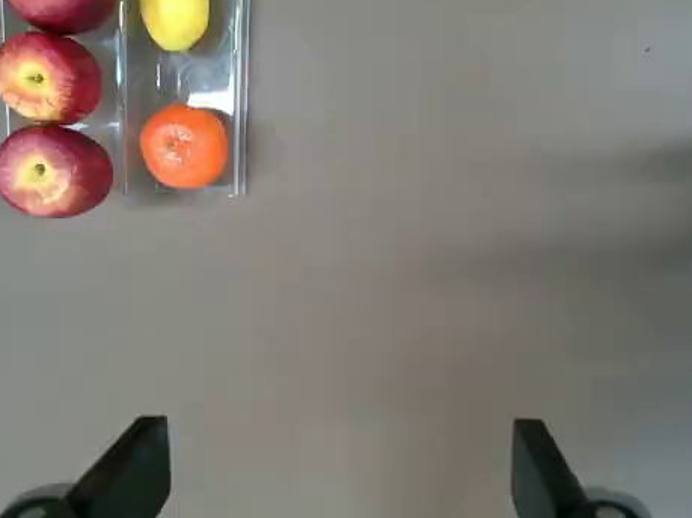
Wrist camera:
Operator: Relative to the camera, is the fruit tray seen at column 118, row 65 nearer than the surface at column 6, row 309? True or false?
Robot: True.
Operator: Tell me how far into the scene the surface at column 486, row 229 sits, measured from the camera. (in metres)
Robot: 0.595 m.
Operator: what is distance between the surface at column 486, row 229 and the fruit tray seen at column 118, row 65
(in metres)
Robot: 0.385 m.
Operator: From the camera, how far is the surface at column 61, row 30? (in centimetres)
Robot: 44.8 cm.
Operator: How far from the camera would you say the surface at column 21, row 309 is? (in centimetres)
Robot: 62.1 cm.
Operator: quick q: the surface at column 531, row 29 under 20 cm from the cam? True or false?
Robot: False.
